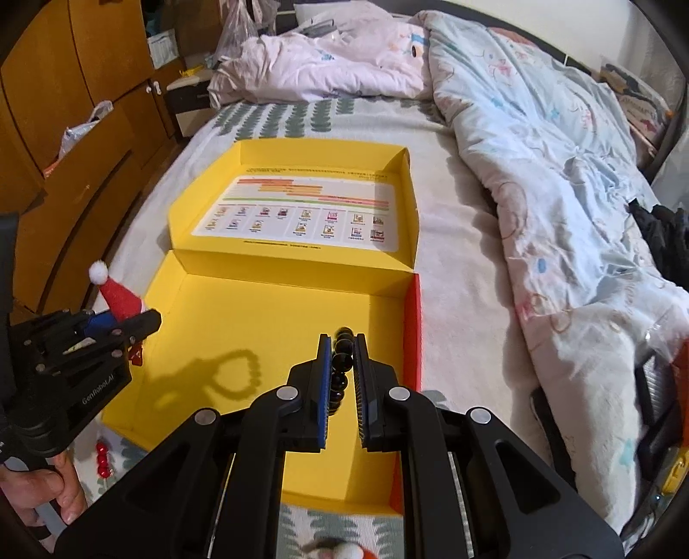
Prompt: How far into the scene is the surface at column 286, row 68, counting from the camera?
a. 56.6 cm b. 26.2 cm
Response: a.

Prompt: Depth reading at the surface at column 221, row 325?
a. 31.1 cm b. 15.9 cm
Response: a.

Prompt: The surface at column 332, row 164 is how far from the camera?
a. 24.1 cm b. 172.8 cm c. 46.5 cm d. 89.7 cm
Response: c.

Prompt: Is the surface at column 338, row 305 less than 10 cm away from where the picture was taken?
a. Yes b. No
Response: b.

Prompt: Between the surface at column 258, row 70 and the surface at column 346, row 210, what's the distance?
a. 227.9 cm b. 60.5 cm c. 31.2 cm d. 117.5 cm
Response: b.

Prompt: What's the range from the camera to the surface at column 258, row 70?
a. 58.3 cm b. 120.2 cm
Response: a.

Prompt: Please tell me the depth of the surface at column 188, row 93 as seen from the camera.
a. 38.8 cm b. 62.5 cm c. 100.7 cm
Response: c.

